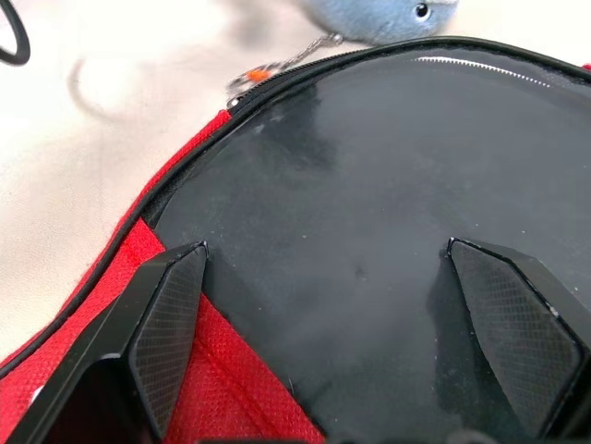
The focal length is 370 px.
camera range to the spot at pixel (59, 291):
11.2cm.
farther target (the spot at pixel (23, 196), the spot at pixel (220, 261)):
The spot at pixel (23, 196).
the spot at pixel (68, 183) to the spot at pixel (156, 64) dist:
7.0cm.
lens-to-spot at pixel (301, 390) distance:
8.6cm.
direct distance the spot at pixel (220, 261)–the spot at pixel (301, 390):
4.1cm.
